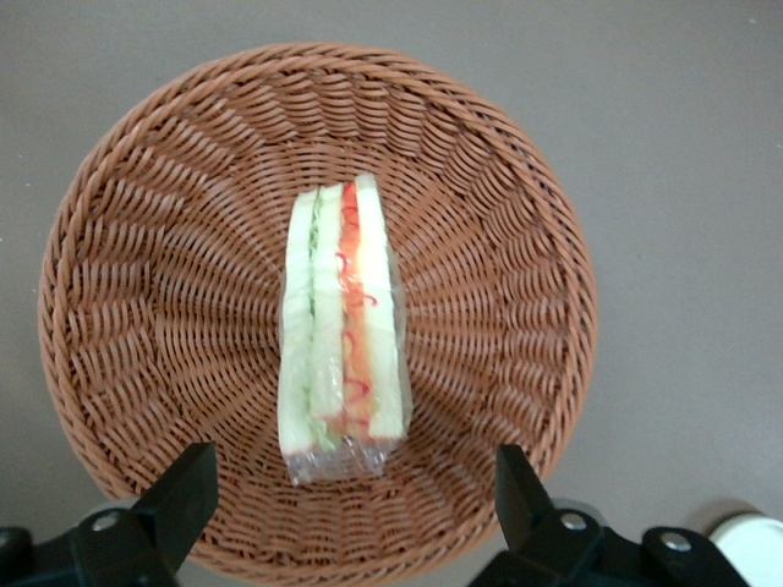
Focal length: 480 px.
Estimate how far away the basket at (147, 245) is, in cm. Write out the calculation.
Actual span ≈ 29.1 cm
Edge pixels: (38, 314), (596, 314)
Apparent span = 596 - 38 = 558 px
Depth = focal length · actual span / apparent span = 480 · 29.1 / 558 = 25.0 cm
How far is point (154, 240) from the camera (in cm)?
28.1
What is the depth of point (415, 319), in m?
0.28
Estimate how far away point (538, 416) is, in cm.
26.2
